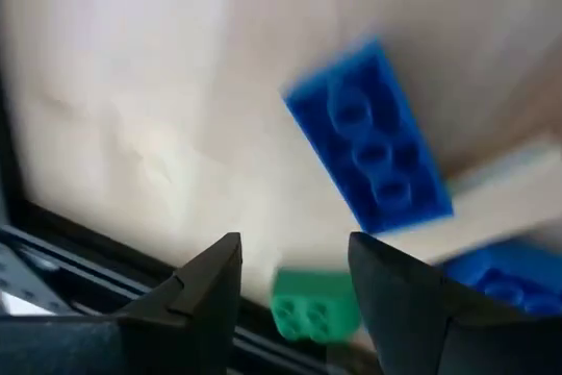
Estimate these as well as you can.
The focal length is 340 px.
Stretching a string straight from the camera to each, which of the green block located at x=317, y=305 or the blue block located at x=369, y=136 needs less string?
the blue block
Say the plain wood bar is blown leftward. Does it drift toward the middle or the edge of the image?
the middle
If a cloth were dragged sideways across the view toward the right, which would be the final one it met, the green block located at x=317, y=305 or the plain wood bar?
the plain wood bar
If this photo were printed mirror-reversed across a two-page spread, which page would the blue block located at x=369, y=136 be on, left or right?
left
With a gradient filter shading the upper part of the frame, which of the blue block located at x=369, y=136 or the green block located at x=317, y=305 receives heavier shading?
the blue block
